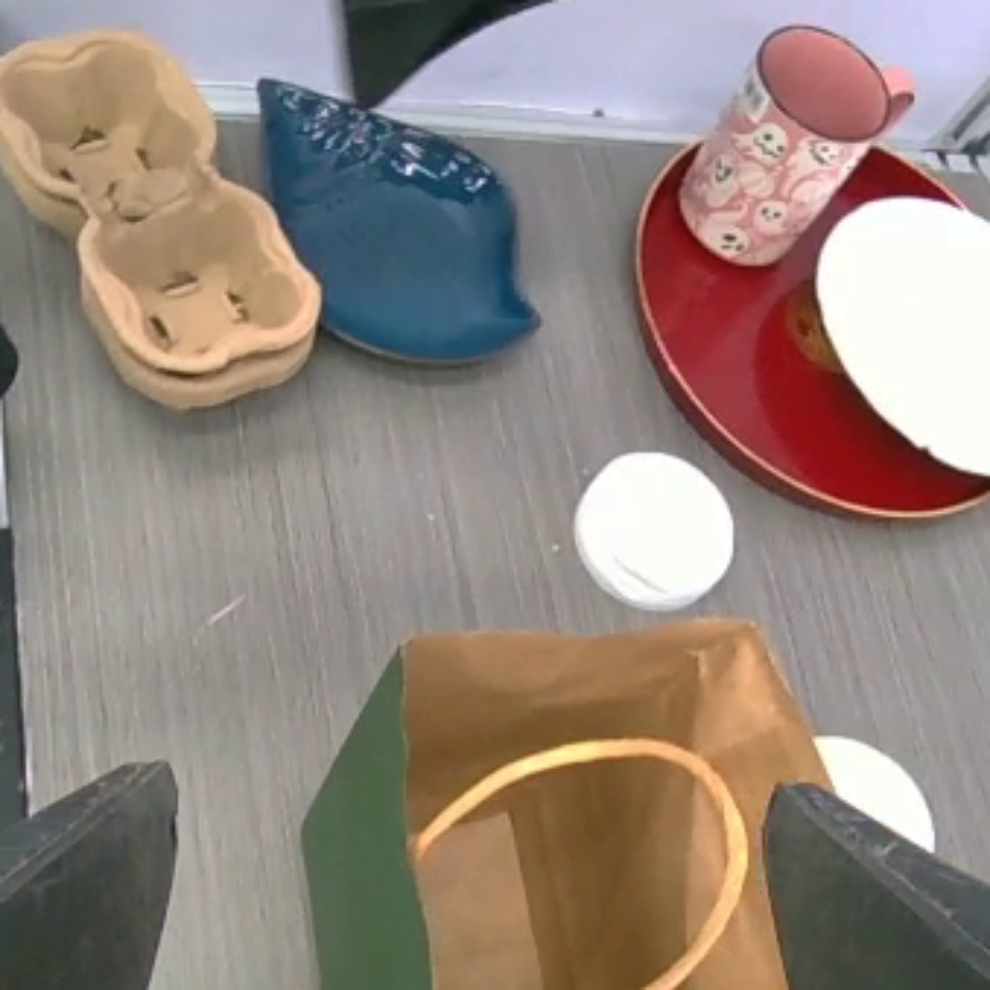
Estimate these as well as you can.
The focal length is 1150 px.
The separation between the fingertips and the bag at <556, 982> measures 42.8 centimetres.
